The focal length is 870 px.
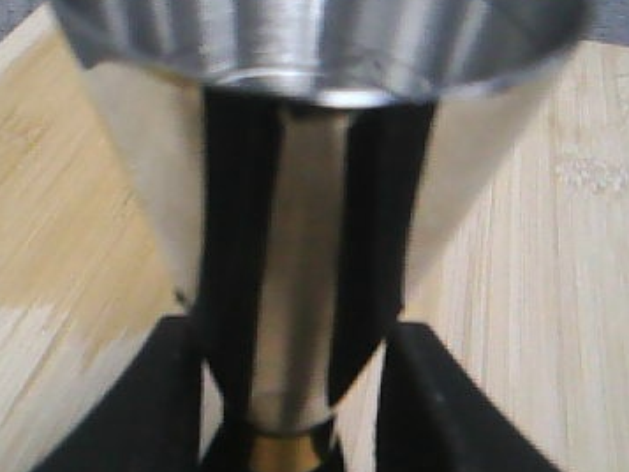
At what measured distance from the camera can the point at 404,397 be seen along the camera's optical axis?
0.335 feet

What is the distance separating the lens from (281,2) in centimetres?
10.3

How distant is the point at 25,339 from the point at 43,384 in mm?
13

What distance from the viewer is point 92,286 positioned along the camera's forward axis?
0.202 meters

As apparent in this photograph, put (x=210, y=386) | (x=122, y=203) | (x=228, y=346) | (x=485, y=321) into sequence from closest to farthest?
(x=228, y=346), (x=210, y=386), (x=485, y=321), (x=122, y=203)

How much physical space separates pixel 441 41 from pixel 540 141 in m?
0.166

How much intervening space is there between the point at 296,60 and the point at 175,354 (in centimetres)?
3.8

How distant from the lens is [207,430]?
149mm

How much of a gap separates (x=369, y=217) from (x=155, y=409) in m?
0.035

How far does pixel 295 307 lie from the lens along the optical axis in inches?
3.18

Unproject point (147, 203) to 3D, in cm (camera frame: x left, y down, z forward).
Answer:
(1.5, -0.3, 8.0)

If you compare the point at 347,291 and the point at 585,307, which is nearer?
the point at 347,291

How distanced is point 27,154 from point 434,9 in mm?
162

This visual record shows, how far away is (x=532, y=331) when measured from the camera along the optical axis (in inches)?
7.99

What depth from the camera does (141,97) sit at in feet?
0.213

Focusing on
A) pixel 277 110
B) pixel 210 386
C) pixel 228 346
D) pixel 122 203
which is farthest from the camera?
pixel 122 203

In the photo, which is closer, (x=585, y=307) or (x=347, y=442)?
(x=347, y=442)

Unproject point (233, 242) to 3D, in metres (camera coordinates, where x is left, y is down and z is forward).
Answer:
(0.007, 0.001, 0.073)

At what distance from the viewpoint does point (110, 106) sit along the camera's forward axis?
0.233ft

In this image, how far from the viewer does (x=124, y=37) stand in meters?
0.087

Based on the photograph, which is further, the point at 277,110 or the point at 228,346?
the point at 228,346

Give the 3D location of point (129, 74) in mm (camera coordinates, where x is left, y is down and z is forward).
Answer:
(14, -12, 64)
